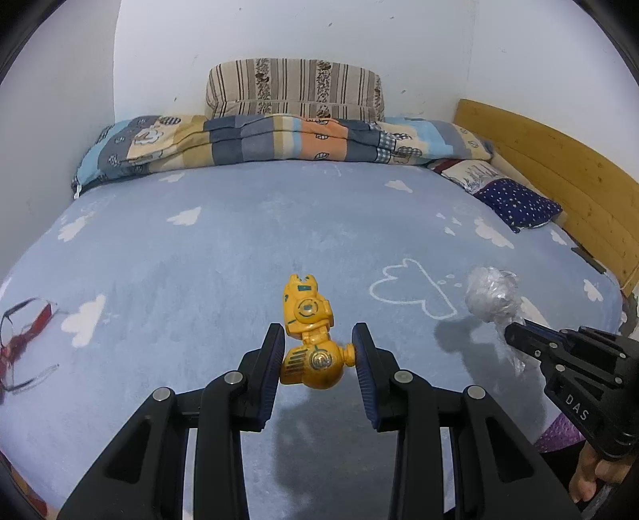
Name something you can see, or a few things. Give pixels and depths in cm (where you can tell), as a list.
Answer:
- striped cushion (294, 90): 81.8 cm
- bed (240, 240): 38.8 cm
- headboard (559, 176)

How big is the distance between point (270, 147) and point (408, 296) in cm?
66.1

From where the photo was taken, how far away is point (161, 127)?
671 millimetres

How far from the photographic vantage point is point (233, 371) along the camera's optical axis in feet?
0.270

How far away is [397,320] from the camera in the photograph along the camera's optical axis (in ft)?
0.938

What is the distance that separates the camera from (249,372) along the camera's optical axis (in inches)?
3.35

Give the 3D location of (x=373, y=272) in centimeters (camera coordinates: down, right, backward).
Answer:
(0.8, 8.0, -35.1)

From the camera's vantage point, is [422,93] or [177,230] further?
[422,93]

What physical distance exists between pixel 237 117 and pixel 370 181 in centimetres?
53.1

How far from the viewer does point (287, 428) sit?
177 millimetres

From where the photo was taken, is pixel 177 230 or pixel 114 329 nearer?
pixel 114 329

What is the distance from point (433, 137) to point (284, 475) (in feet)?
3.549

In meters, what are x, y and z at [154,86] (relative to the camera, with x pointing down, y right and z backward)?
(-0.838, -0.764, -0.709)

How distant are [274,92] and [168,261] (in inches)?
33.12

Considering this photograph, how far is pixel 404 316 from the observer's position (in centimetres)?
29.0

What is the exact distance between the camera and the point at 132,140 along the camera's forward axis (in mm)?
576

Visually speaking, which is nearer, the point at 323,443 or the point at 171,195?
the point at 323,443

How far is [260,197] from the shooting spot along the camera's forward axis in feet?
1.734
